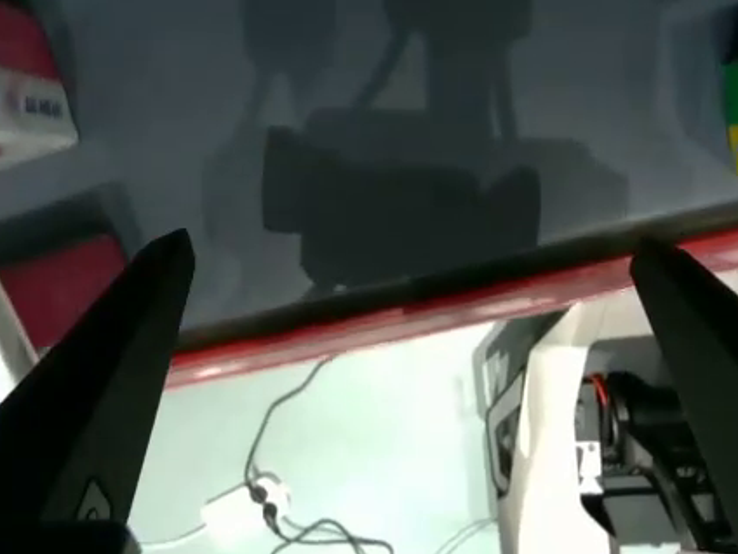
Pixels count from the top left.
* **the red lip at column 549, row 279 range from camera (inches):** 7.2
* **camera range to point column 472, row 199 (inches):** 7.0
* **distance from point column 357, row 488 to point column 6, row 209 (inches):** 40.7
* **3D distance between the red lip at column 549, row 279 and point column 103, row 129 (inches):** 6.0
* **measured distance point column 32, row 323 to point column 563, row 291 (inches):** 6.3
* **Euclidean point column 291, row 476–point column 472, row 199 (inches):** 42.1
